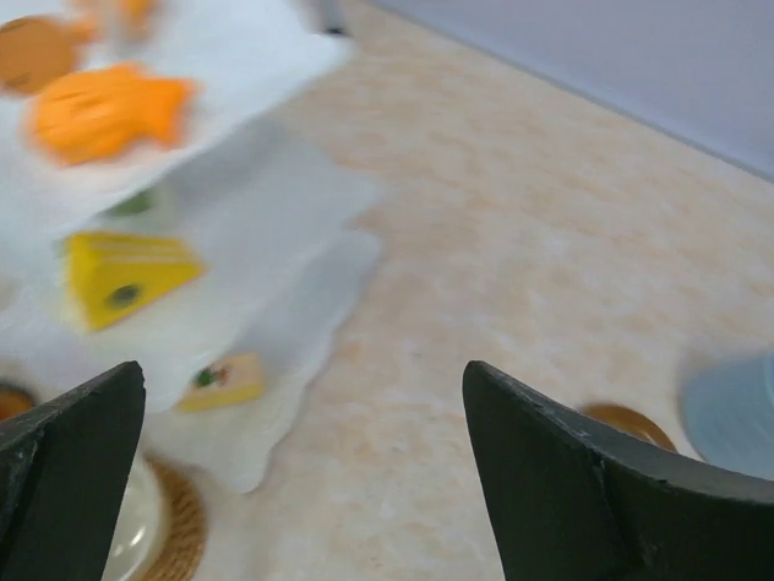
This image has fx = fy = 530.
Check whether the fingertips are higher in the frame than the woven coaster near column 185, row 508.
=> Yes.
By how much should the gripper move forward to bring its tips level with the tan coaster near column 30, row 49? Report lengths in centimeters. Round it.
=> Projected onto the approach axis, the distance from the fingertips to the tan coaster near column 30, row 49 comes to 14 cm.
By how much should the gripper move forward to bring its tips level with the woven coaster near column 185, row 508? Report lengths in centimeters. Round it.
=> Projected onto the approach axis, the distance from the fingertips to the woven coaster near column 185, row 508 comes to 5 cm.
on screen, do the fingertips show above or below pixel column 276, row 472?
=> The fingertips appear above pixel column 276, row 472 in the picture.
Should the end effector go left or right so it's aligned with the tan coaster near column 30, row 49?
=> For alignment with the tan coaster near column 30, row 49, the direction of travel is left.
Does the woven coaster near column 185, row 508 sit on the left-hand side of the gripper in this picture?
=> yes
